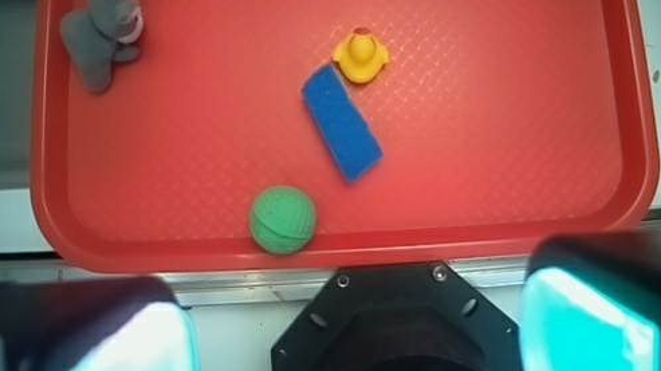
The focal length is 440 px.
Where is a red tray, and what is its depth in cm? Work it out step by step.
Pixel: (633, 66)
Edge pixels: (35, 65), (640, 29)
Apparent span = √((640 − 35)² + (65 − 29)²) = 606 px
Actual span ≈ 41.2 cm
Depth = focal length × actual span ÷ apparent span = 440 × 41.2 ÷ 606 = 29.9 cm
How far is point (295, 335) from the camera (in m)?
0.258
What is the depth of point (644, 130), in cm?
29.2
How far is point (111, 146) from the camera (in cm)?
29.4
